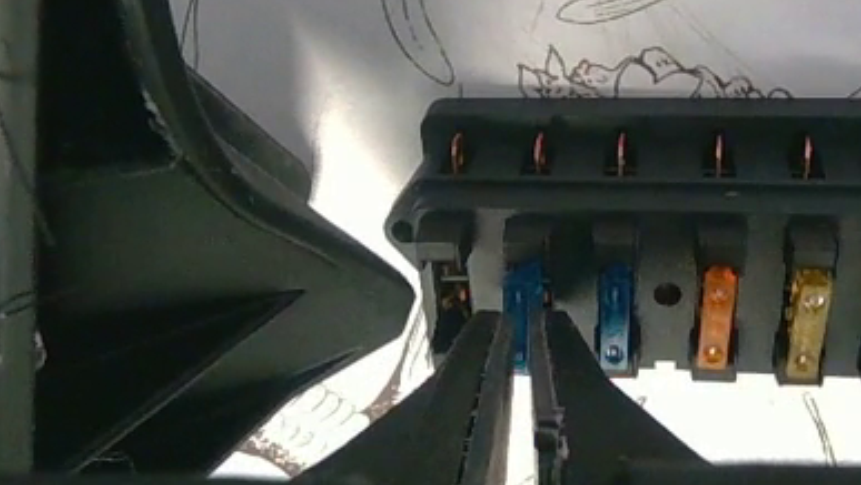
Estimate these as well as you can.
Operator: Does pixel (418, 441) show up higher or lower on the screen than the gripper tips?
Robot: Lower.
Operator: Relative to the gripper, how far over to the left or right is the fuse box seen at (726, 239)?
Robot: Right 1.5 inches.
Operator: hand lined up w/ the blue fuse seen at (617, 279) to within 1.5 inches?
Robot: Yes.
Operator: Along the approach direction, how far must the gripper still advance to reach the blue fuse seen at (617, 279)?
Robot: Approx. 0.3 inches.
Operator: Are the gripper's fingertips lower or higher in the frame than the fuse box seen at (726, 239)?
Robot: Lower.
